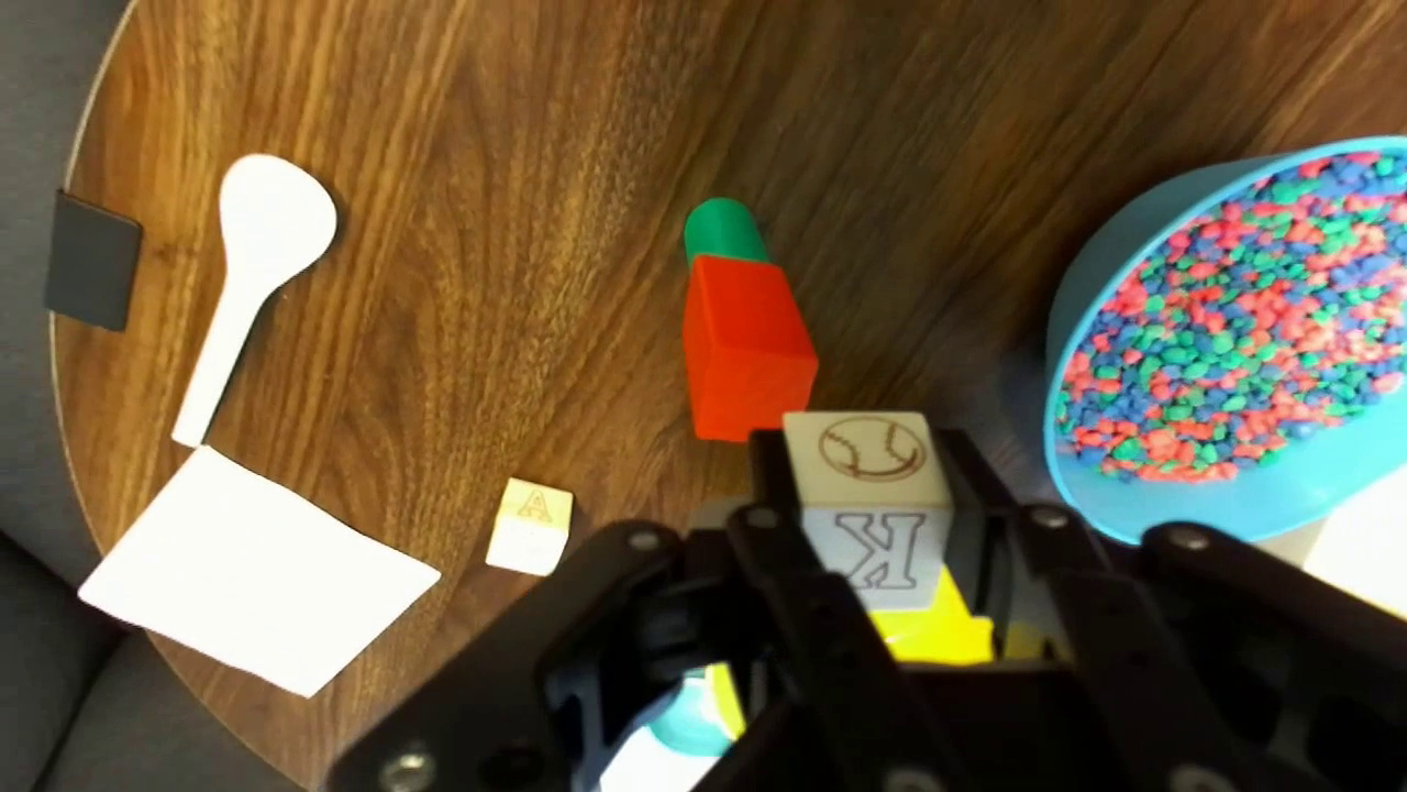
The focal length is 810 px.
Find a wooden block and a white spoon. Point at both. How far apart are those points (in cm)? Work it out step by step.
Wooden block: at (534, 507), depth ≈ 37.6 cm
White spoon: at (276, 201), depth ≈ 28.7 cm
Difference across the image ≈ 14.1 cm
Depth difference = 37.6 - 28.7 = 8.9 cm
Distance = sqrt(difference across the image^2 + depth difference^2) = sqrt(14.1^2 + 8.9^2) = 16.7 cm
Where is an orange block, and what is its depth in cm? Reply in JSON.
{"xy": [750, 353], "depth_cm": 20.8}
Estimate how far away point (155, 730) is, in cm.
120.9
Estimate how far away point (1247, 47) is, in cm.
29.4
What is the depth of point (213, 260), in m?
0.305
